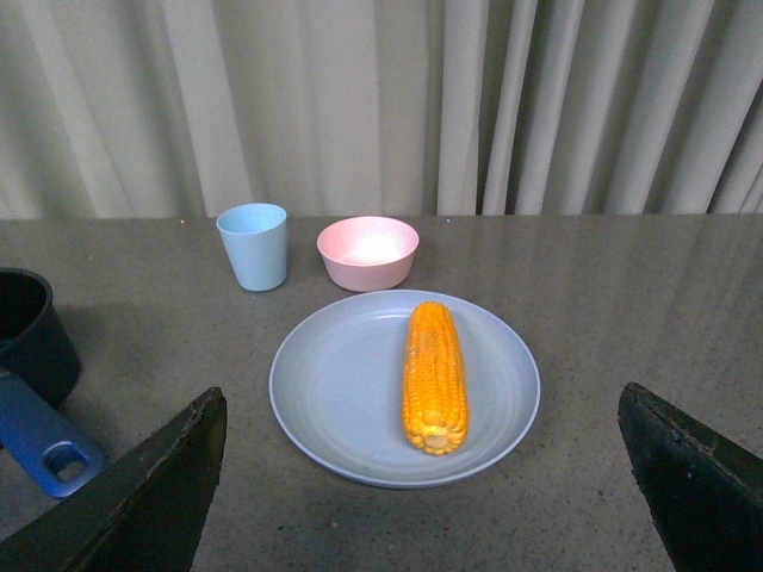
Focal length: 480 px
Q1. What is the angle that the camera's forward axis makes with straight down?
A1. About 57°.

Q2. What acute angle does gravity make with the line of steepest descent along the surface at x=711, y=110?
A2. About 4°.

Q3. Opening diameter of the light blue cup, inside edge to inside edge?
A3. About 0.07m.

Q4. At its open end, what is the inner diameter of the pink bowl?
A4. About 0.11m.

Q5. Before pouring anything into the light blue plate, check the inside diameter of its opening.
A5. About 0.21m.

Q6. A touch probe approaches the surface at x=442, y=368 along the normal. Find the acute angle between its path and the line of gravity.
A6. About 12°.

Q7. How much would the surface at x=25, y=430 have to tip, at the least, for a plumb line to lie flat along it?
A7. About 88°.

